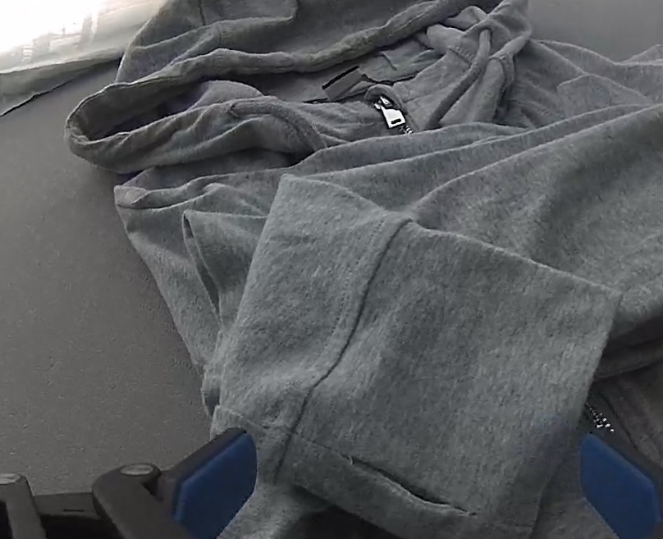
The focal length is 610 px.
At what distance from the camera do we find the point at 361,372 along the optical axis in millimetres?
170

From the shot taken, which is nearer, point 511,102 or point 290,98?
point 511,102

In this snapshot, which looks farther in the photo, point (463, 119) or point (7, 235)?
point (7, 235)

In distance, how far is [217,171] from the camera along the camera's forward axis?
0.996ft

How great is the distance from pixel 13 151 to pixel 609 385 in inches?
15.81

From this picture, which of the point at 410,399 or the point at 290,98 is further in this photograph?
the point at 290,98

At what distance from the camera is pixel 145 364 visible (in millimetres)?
246

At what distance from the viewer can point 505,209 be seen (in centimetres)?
21.6

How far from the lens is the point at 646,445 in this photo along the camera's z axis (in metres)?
0.17

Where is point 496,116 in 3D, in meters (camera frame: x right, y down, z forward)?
(0.083, -0.079, 0.300)

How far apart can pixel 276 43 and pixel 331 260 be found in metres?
0.24

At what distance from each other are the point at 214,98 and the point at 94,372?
6.34 inches

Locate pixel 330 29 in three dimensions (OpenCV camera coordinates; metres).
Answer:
(-0.004, -0.160, 0.391)

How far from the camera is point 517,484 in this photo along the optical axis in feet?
0.50

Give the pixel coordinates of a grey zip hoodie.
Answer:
(420, 206)

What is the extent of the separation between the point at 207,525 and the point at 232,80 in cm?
29.7

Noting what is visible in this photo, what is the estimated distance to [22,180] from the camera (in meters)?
0.36

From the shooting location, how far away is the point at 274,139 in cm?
29.0
